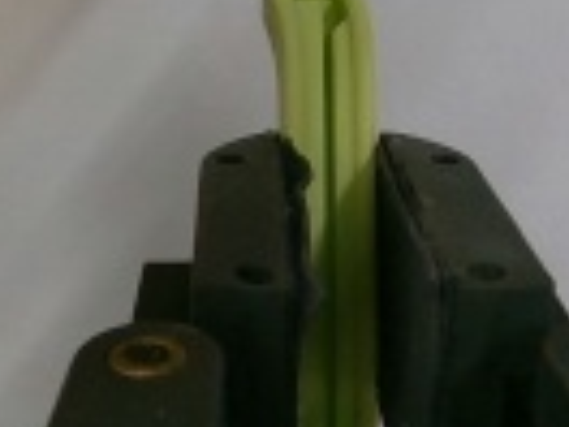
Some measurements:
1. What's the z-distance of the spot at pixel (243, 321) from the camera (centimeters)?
7.7 centimeters
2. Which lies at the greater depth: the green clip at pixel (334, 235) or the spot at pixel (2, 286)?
The spot at pixel (2, 286)
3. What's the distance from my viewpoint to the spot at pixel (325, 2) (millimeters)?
95 millimeters
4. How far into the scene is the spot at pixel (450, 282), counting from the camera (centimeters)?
7.7 centimeters
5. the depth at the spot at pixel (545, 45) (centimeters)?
16.1 centimeters
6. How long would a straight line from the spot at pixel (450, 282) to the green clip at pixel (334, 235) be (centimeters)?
2.2 centimeters
